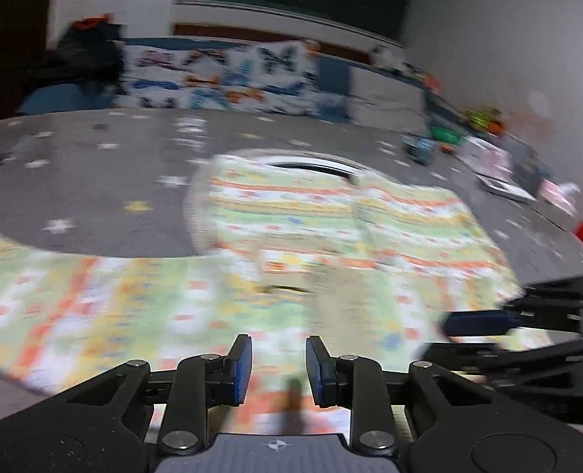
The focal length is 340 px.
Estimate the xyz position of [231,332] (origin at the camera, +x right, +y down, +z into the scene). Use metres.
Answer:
(-0.035, 0.056, 0.189)

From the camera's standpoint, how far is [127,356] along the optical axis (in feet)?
0.536

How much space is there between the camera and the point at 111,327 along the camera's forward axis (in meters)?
0.175

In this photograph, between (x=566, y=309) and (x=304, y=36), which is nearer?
(x=566, y=309)

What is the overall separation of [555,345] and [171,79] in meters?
1.882

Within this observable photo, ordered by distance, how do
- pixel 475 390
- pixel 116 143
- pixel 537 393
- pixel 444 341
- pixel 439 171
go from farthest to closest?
pixel 439 171, pixel 116 143, pixel 444 341, pixel 537 393, pixel 475 390

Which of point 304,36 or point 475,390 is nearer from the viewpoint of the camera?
point 475,390

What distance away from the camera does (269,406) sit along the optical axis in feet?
0.513

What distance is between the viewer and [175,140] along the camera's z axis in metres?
0.433

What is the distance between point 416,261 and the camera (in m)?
0.313

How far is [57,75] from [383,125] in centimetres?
187.3

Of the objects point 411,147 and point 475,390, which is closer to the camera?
point 475,390

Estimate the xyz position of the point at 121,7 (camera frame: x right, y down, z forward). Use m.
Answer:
(-0.974, -1.379, 1.458)

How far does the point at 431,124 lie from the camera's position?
221.9 centimetres

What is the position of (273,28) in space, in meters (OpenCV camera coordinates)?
(-0.124, -1.615, 2.255)

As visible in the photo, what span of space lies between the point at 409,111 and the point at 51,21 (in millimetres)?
2413

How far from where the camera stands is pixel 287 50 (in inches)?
70.38

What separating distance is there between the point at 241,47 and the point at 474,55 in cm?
172.4

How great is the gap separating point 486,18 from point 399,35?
3.470ft

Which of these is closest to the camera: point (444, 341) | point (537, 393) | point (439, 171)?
point (537, 393)

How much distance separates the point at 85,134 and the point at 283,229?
13.53 inches

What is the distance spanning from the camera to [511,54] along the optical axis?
1720 millimetres

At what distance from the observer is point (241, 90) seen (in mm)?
1762
